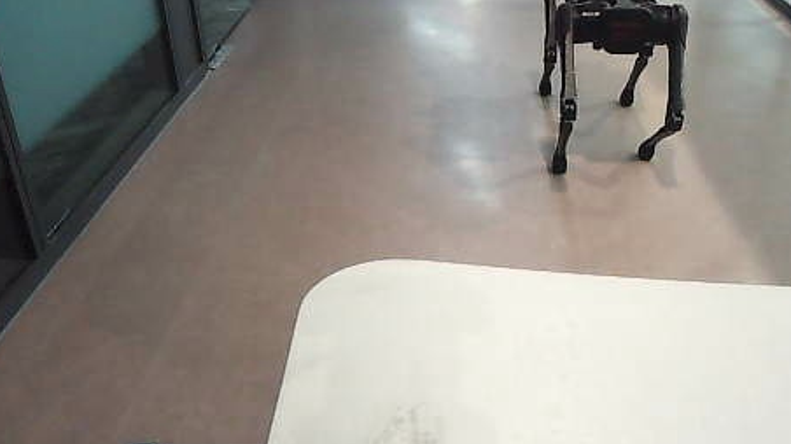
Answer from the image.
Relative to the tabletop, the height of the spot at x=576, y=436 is 0.0 centimeters.
